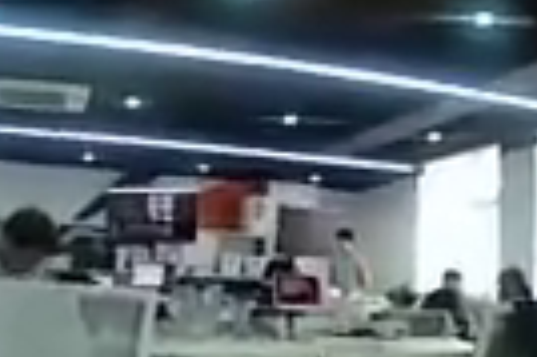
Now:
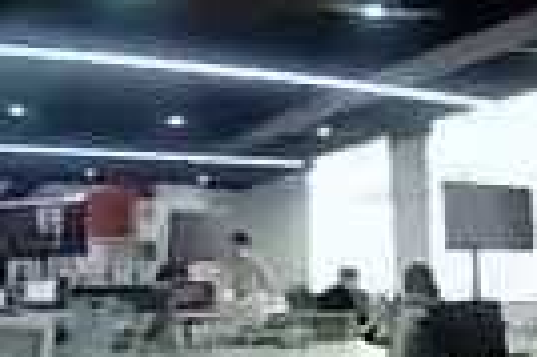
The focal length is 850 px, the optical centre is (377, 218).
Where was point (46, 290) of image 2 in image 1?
[152, 276]
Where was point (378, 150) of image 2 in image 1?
[490, 158]
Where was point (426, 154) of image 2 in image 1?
[535, 163]
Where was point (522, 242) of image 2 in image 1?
out of view
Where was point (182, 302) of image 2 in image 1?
[286, 295]
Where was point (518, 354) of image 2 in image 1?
out of view
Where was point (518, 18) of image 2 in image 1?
out of view
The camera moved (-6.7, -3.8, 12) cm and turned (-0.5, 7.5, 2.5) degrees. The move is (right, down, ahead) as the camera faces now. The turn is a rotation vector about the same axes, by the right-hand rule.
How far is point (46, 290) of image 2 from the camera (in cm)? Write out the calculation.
Match in image 1: (152, 276)
Lens distortion: too large to triangulate
Depth by eye ≈ 495.9 cm
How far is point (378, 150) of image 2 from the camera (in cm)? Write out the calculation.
Match in image 1: (490, 158)
Lens distortion: small
Without the rotation = (490, 158) rotated by (0.5, -7.5, -2.5) degrees = (375, 149)
Disparity in x = 375 - 378 = -3 px, too small to triangulate
Depth by eye ≈ 659.8 cm
